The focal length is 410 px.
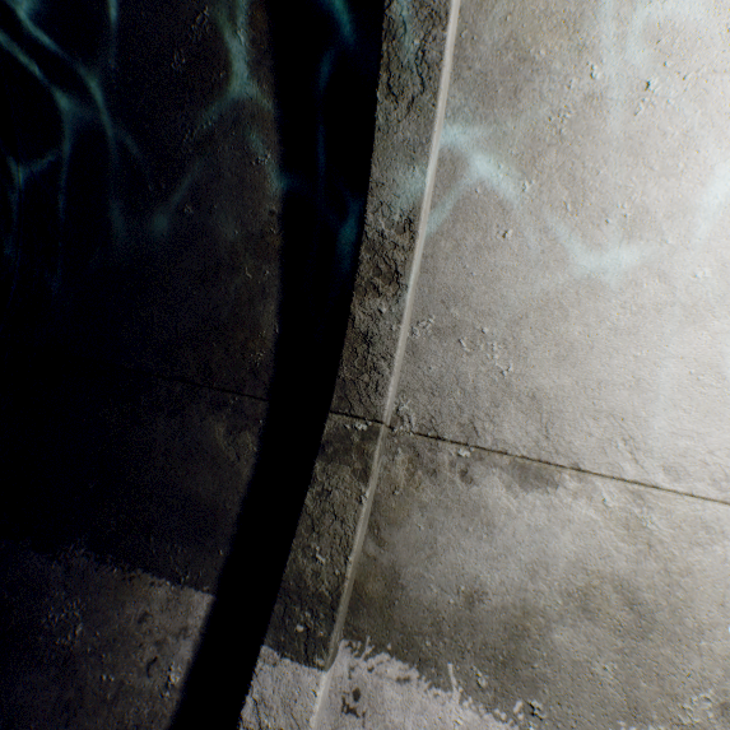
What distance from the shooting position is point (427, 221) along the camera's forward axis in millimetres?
1954

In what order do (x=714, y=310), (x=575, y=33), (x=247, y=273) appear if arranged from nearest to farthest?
1. (x=575, y=33)
2. (x=714, y=310)
3. (x=247, y=273)

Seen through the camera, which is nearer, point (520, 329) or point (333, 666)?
point (333, 666)

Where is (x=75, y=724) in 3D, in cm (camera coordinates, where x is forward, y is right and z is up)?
(166, -119, -147)

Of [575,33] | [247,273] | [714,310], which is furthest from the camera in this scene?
[247,273]

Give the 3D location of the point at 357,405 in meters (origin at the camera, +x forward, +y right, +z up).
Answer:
(1.83, -0.04, -0.18)

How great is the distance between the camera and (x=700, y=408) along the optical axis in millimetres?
1804

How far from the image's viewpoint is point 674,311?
5.94 ft

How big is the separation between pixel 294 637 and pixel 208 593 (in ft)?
1.72

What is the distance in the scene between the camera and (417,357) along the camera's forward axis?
203 cm

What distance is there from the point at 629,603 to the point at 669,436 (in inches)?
27.9

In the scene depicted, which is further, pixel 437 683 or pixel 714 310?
pixel 714 310

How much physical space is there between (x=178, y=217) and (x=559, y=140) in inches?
76.4

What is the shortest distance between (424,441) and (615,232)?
1253 mm

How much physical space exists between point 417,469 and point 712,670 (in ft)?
4.20

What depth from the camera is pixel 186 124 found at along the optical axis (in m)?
2.09

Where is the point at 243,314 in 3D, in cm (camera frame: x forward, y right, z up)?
(221, -66, 28)

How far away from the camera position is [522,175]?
5.97 feet

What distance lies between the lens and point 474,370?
77.9 inches

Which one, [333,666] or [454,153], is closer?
[333,666]

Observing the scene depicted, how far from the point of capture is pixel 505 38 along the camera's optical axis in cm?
163

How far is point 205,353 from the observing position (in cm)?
223

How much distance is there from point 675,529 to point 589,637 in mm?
573
